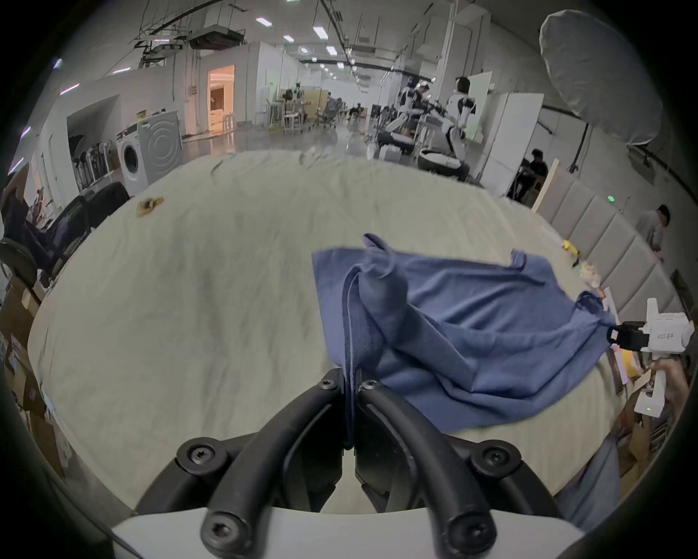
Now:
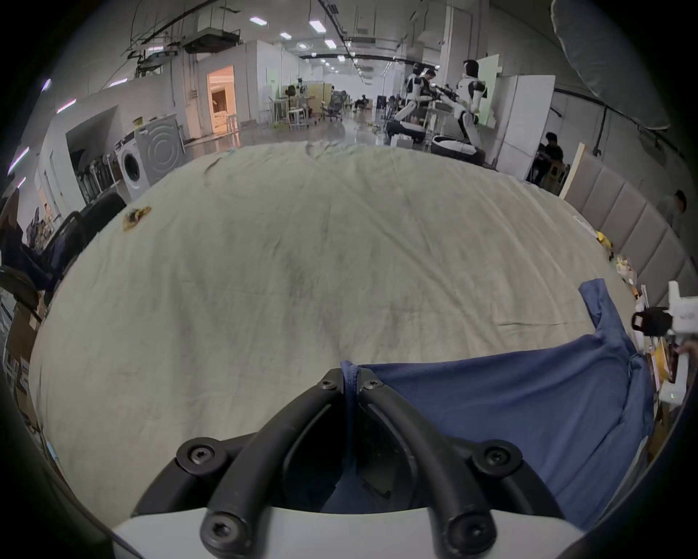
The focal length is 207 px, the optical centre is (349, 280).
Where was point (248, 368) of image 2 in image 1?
[254, 309]
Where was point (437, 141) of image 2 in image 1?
[424, 154]
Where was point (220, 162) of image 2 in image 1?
[223, 164]
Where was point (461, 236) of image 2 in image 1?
[416, 236]
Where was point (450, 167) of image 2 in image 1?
[424, 181]
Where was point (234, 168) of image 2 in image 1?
[237, 171]
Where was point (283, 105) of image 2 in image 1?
[279, 108]
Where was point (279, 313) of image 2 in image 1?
[276, 277]
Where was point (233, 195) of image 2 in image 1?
[238, 195]
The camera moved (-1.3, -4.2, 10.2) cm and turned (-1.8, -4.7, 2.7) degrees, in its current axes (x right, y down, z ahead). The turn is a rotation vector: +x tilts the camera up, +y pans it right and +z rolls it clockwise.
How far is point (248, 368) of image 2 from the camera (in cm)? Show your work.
Same point in image 1: (254, 309)
Lens distortion: too large to triangulate
Estimated depth ≈ 15.5 cm
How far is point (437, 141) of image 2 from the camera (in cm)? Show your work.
Same point in image 1: (424, 154)
Lens distortion: too large to triangulate
Estimated depth ≈ 216.3 cm
